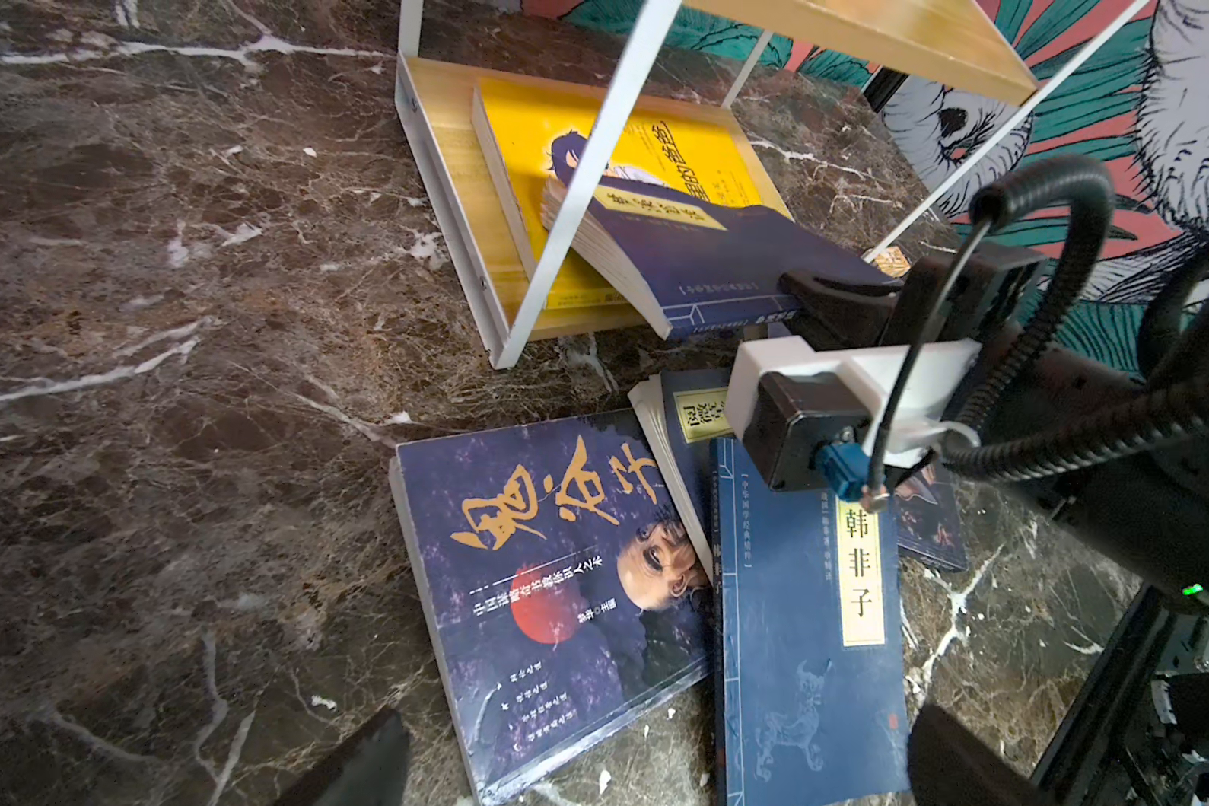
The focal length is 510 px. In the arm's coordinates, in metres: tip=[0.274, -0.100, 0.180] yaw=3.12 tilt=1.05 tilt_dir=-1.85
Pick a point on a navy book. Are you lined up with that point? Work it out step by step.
Navy book: pixel (809, 664)
Where the gripper would land if lowered vertically: (496, 753)
Error right in the image: about 0.168 m
Error up in the image: about 0.042 m
Image right, in the arm's axes = (cos(yaw), sin(yaw)) = (cos(3.12), sin(3.12)) = (-1.000, 0.022)
Image up, in the arm's axes = (-sin(yaw), cos(yaw)) = (-0.022, -1.000)
Move = error right * image right + error up * image up = 0.168 * (-1.000, 0.022) + 0.042 * (-0.022, -1.000) = (-0.169, -0.038) m
Target = tip + move = (0.274, -0.100) + (-0.169, -0.038) = (0.105, -0.138) m
Distance to move = sqrt((-0.169)^2 + (-0.038)^2) = 0.173 m
Lined up (within 0.02 m)? 0.173 >= 0.02, so no
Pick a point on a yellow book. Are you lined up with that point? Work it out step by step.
Yellow book: pixel (687, 154)
Where the gripper would land if lowered vertically: (496, 753)
Error right in the image: about 0.079 m
Error up in the image: about 0.368 m
Image right, in the arm's axes = (cos(yaw), sin(yaw)) = (cos(3.12), sin(3.12)) = (-1.000, 0.022)
Image up, in the arm's axes = (-sin(yaw), cos(yaw)) = (-0.022, -1.000)
Move = error right * image right + error up * image up = 0.079 * (-1.000, 0.022) + 0.368 * (-0.022, -1.000) = (-0.087, -0.366) m
Target = tip + move = (0.274, -0.100) + (-0.087, -0.366) = (0.187, -0.466) m
Distance to move = sqrt((-0.087)^2 + (-0.366)^2) = 0.376 m
Lined up (within 0.02 m)? 0.376 >= 0.02, so no
